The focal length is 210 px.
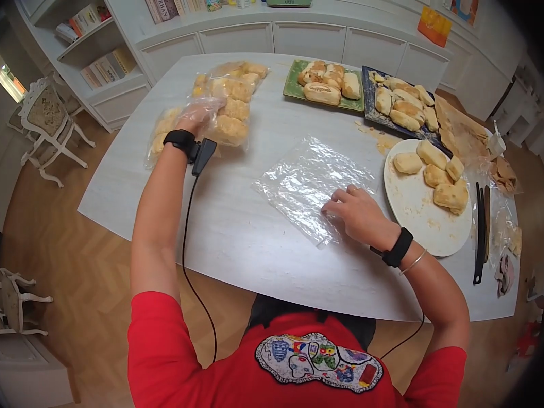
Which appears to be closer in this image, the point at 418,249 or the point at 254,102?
the point at 418,249

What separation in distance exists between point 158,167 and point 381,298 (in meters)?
0.468

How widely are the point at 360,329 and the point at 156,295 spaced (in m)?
0.556

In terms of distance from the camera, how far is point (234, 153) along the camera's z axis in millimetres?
466

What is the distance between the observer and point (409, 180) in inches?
16.79

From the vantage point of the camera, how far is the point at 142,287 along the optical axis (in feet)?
0.675

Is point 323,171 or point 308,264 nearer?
point 308,264

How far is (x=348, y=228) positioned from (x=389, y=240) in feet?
0.262

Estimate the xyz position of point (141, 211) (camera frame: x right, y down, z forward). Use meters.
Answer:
(-0.183, 0.010, 0.253)

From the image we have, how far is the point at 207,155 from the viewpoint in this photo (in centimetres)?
36.3

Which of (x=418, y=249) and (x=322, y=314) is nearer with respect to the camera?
(x=418, y=249)

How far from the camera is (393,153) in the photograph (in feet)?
1.437

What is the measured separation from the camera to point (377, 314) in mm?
330

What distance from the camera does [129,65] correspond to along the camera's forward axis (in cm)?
112.3

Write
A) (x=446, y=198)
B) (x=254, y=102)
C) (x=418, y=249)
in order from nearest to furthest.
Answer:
(x=418, y=249) < (x=446, y=198) < (x=254, y=102)

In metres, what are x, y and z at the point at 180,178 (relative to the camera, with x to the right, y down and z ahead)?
(-0.146, -0.041, 0.312)

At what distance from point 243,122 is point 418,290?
445 millimetres

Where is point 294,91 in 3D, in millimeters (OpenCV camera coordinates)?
(71, -326, 539)

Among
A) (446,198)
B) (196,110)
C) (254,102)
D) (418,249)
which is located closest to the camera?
(418,249)

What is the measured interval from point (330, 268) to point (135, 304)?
33.1cm

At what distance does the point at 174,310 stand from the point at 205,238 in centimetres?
22.3

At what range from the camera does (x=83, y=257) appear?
1.206 m

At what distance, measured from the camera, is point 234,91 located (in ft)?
1.307
